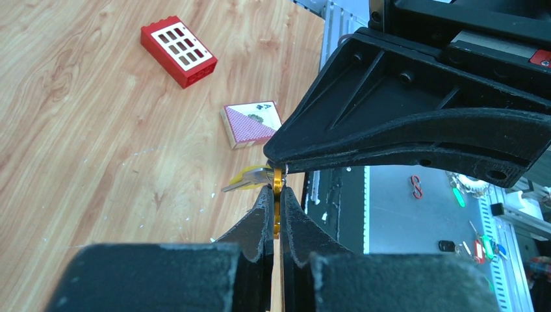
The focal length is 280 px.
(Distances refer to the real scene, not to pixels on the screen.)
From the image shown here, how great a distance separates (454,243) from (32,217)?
0.69m

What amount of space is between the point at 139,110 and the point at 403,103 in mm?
361

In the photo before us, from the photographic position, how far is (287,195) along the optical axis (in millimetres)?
125

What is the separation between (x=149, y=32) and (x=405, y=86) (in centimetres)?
39.1

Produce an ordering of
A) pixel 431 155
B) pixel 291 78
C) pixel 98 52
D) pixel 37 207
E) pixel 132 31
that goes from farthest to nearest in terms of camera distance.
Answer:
1. pixel 291 78
2. pixel 132 31
3. pixel 98 52
4. pixel 37 207
5. pixel 431 155

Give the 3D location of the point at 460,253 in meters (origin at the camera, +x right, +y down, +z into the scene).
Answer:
(0.366, 0.194, 0.566)

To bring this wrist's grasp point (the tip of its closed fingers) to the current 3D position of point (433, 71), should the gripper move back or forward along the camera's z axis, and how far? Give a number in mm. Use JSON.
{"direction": "back", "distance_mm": 25}

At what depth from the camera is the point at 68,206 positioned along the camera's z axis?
314mm

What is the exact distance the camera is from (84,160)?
13.26 inches

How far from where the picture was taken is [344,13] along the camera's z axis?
69.7 centimetres

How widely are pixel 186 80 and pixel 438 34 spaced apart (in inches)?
13.98

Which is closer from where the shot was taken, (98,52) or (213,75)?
(98,52)

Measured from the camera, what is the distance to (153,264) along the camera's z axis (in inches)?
1.29

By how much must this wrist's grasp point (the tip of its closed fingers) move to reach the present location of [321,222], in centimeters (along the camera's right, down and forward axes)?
(6.7, 8.5, 30.3)

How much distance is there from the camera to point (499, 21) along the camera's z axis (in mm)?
111

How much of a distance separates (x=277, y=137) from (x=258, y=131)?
0.29 meters

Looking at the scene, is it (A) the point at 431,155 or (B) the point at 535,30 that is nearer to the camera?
(B) the point at 535,30

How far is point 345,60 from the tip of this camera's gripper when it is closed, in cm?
8.1

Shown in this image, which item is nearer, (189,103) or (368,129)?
(368,129)

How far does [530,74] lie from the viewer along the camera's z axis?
101mm

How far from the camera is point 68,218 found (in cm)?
31.0

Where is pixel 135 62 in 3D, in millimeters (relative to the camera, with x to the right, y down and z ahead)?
(-214, -142, 411)

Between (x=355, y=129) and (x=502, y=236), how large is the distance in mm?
733

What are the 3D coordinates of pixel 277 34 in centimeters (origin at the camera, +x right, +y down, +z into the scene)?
(-0.6, -25.2, 56.7)

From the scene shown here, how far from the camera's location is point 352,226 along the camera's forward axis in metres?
0.47

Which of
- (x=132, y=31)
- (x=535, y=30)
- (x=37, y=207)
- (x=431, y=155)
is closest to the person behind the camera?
(x=535, y=30)

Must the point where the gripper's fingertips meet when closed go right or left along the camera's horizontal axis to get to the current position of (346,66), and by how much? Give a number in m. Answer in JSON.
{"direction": "right", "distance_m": 0.038}
